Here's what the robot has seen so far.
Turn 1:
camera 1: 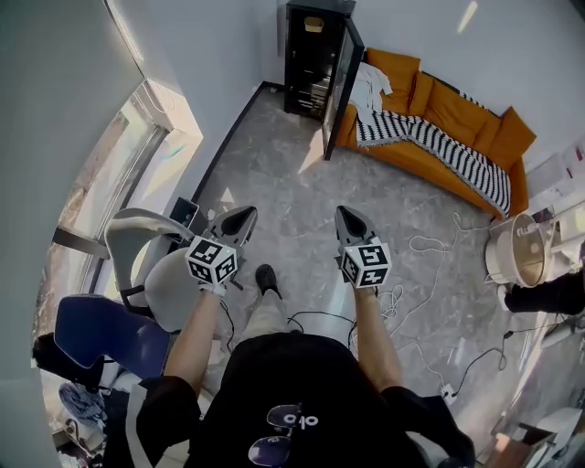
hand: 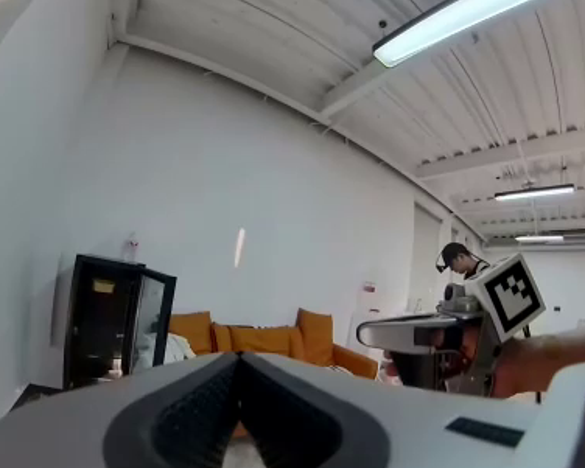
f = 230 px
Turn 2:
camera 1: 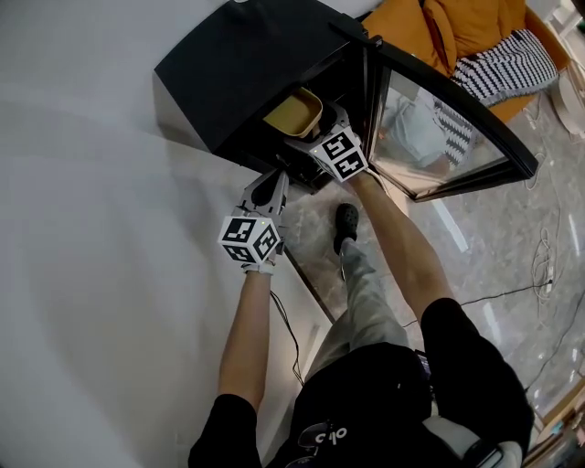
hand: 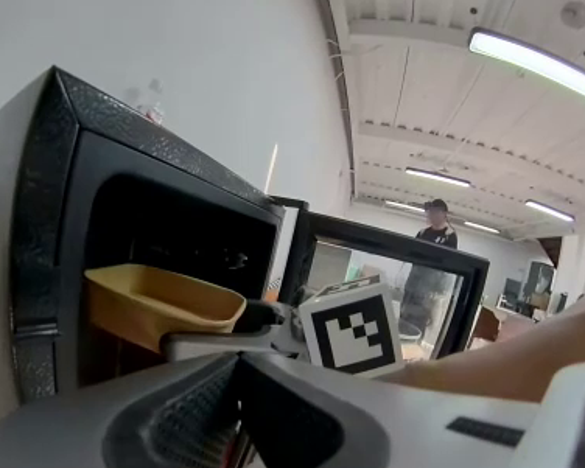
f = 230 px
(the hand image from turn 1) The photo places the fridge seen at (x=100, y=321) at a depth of 1.01 m.
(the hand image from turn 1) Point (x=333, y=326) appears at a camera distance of 2.43 m.
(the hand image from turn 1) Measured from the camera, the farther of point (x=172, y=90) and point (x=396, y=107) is point (x=396, y=107).
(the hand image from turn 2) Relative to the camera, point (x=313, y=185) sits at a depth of 2.24 m.
